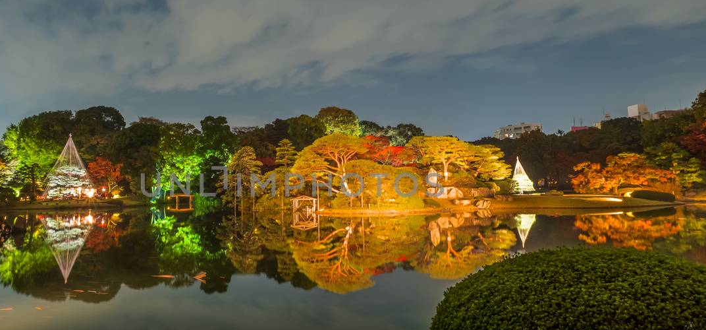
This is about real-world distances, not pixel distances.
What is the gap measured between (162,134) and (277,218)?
2221cm

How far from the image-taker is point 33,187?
34655 millimetres

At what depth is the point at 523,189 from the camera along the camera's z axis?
4757cm

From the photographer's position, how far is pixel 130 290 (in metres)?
7.85

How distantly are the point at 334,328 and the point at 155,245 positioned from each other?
9.95 meters

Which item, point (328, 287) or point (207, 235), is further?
point (207, 235)

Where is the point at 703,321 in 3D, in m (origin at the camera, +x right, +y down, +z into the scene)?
(1.95, 0.89, 2.67)

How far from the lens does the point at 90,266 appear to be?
382 inches

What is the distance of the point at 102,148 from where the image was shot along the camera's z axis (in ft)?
150

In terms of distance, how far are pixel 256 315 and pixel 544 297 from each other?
4970 millimetres

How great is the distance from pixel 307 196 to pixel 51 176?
24.3 meters

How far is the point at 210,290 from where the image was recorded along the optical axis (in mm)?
8093

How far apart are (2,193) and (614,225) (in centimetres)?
4352

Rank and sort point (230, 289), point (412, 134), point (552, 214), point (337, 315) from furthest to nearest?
1. point (412, 134)
2. point (552, 214)
3. point (230, 289)
4. point (337, 315)

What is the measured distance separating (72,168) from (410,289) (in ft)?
123

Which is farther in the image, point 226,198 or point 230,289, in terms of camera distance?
point 226,198

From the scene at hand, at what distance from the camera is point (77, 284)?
8054 mm

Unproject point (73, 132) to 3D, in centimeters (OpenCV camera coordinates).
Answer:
(-3390, -400, 4629)

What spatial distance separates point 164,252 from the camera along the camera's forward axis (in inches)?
479

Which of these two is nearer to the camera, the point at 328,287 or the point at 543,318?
the point at 543,318

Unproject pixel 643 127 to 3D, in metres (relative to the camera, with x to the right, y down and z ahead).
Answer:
(31.08, -3.92, 51.52)

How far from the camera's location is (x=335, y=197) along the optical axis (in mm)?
28337

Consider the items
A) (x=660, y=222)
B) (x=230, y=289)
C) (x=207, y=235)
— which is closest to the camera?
(x=230, y=289)
